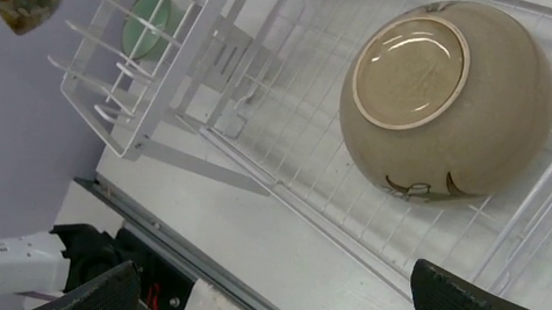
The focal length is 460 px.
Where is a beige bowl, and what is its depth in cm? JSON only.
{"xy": [447, 96], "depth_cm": 32.8}
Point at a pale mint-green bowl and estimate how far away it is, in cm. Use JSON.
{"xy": [169, 16], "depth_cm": 67.9}
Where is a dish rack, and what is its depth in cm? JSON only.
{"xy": [245, 77], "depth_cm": 60.8}
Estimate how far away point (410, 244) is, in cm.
45.8
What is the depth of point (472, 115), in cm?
32.8
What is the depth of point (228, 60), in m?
0.56
